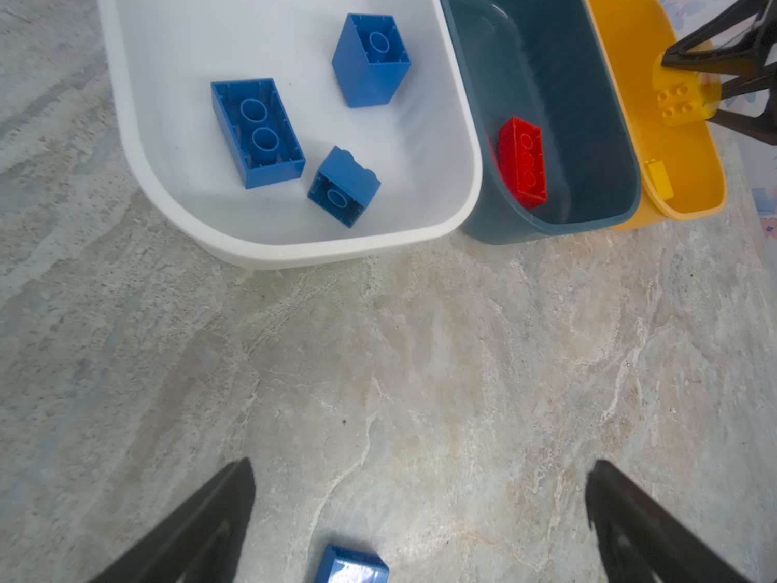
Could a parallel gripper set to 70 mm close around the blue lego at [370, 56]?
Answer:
yes
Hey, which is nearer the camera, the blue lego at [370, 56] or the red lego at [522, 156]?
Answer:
That's the blue lego.
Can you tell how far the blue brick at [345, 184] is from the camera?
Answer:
Depth: 19 cm.
